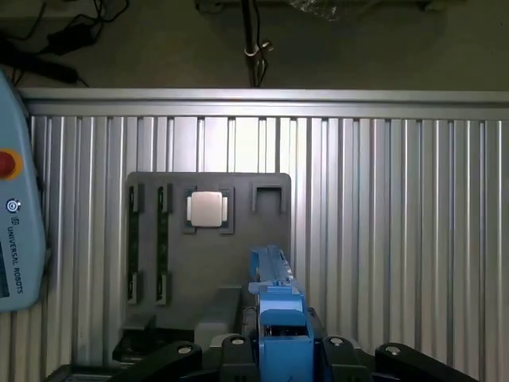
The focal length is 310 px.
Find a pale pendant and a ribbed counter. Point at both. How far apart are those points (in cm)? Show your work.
Pale pendant: pixel (16, 231), depth ≈ 36.5 cm
Ribbed counter: pixel (382, 224), depth ≈ 39.3 cm
Offset across the image ≈ 44.2 cm
Depth offset = 39.3 - 36.5 = 2.8 cm
Total distance = sqrt(offset across the image^2 + depth offset^2) = sqrt(44.2^2 + 2.8^2) = 44.3 cm
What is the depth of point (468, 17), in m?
1.223
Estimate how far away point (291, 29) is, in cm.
121.9
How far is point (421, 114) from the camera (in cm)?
39.6
